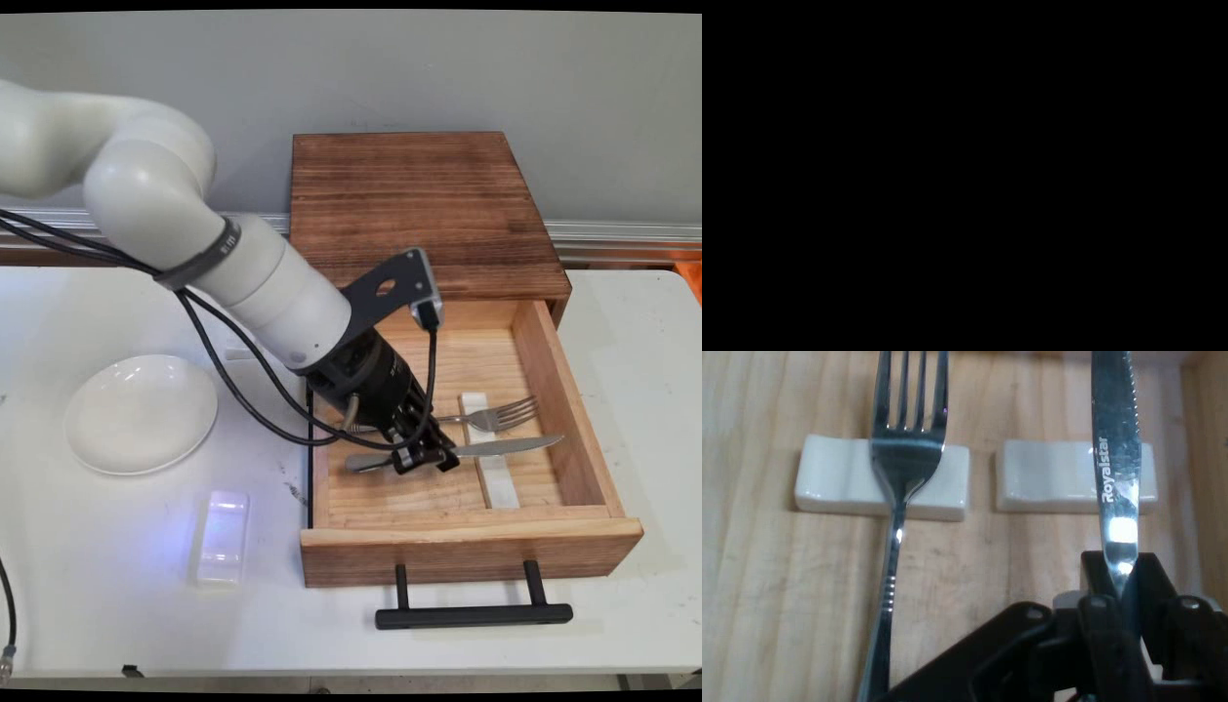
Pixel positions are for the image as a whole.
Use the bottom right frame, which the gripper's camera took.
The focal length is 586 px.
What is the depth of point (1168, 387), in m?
0.312
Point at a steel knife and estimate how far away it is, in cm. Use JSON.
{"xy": [1112, 451], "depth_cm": 18.3}
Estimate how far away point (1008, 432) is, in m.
0.291
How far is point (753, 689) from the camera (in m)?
0.234
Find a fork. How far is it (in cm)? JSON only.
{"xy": [902, 481], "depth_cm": 25.2}
